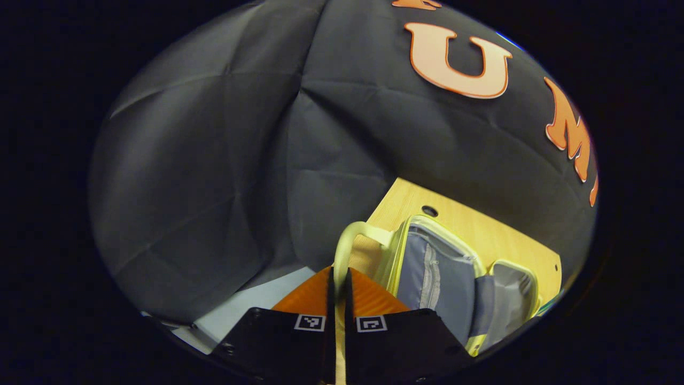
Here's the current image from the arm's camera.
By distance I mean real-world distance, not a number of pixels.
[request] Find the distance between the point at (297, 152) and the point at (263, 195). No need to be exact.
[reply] Around 22 centimetres.
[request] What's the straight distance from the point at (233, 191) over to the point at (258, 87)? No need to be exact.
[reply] Roughly 37 centimetres in a straight line.
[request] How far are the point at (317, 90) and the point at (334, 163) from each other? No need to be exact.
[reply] About 29 centimetres, straight-line.
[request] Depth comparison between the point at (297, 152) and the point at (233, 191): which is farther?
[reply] The point at (297, 152), by depth.
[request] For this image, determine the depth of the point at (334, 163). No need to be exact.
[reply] Around 57 centimetres.
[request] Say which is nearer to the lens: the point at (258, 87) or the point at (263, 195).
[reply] That would be the point at (258, 87).
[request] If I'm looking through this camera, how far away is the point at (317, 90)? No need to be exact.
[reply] The point at (317, 90) sits about 44 centimetres away.
